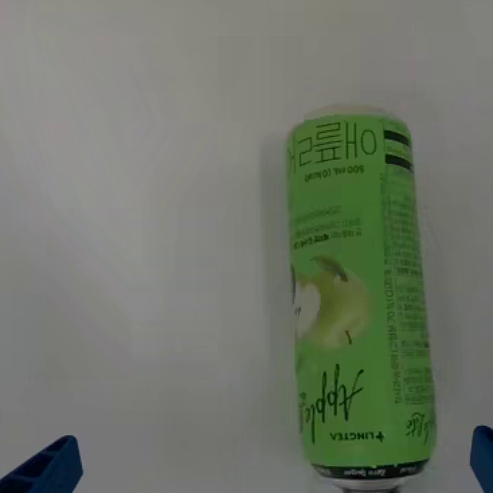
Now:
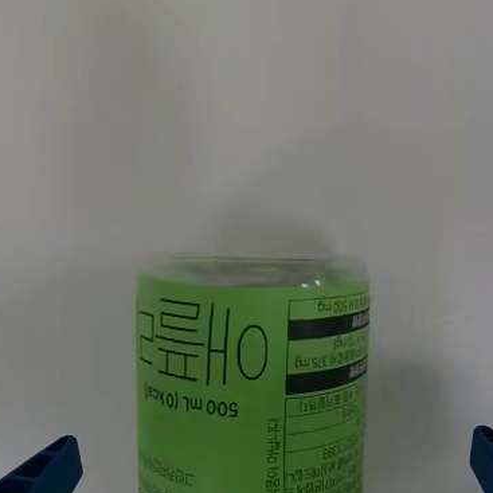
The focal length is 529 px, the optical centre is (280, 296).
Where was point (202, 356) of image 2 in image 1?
[343, 146]
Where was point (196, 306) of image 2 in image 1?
[338, 124]
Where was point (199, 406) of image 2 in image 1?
[343, 170]
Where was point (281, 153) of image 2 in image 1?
[341, 102]
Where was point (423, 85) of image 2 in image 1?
[415, 66]
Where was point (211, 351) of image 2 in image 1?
[348, 143]
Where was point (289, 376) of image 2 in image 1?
[386, 155]
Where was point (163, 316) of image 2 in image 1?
[318, 134]
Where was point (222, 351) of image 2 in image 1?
[353, 142]
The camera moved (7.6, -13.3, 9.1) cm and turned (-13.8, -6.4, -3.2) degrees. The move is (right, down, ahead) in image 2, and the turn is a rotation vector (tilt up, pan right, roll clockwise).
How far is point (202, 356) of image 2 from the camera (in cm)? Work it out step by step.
Match in image 1: (343, 146)
Lens distortion: small
Without the rotation = (343, 146) rotated by (13.8, 6.4, 3.2) degrees = (428, -4)
Shift in y = -4 - 356 = -360 px
Pixels from centre = -4 - 296 = -300 px
Depth = (focal length * move down - pixels from centre * move ahead) / shift = (529 * (-13.3) - (-300) * 9.1) / (-360) = (-7035.7 - (-2730)) / (-360) = -4305.7 / (-360) = 12.0 cm
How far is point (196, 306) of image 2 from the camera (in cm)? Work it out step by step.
Match in image 1: (338, 124)
Lens distortion: small
Without the rotation = (338, 124) rotated by (13.8, 6.4, 3.2) degrees = (425, -32)
Shift in y = -32 - 306 = -338 px
Pixels from centre = -32 - 296 = -328 px
Depth = (focal length * move down - pixels from centre * move ahead) / shift = (529 * (-13.3) - (-328) * 9.1) / (-338) = (-7035.7 - (-2984.8)) / (-338) = -4050.9 / (-338) = 12.0 cm
